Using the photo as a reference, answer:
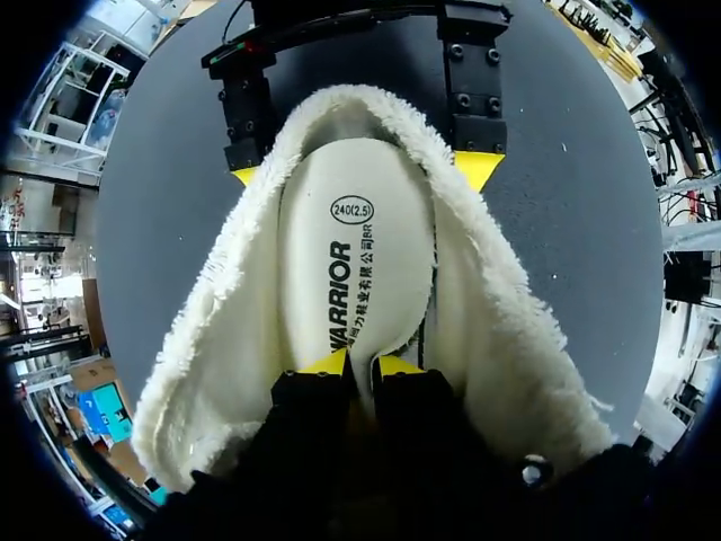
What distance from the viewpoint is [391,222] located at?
93 millimetres

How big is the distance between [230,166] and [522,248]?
0.491 feet

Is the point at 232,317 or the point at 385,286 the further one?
the point at 385,286

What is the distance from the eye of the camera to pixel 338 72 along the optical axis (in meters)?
0.115

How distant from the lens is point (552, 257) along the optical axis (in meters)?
0.099

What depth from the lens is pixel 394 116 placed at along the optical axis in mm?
68

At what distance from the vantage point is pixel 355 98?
0.235 feet

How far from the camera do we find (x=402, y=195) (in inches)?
3.58

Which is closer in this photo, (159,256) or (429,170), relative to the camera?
(429,170)

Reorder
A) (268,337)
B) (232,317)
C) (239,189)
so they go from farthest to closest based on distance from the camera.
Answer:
(239,189) → (268,337) → (232,317)

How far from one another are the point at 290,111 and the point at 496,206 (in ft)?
0.429

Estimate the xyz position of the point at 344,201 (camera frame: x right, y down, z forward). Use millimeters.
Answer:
(-8, -26, 95)

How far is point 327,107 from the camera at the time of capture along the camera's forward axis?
0.074 m

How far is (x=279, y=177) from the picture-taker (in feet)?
0.249

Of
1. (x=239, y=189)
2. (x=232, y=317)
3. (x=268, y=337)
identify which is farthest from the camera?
(x=239, y=189)

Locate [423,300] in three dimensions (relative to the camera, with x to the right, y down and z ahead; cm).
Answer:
(2.4, 1.4, 9.3)

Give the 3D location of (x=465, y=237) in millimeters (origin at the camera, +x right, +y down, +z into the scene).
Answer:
(27, -7, 58)

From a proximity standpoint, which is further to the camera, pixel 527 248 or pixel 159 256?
pixel 159 256

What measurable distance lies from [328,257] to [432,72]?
0.417 ft

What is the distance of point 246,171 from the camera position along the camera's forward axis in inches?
3.74

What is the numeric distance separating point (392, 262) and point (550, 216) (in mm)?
94

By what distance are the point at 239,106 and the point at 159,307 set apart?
171mm

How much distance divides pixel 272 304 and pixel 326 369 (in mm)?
34
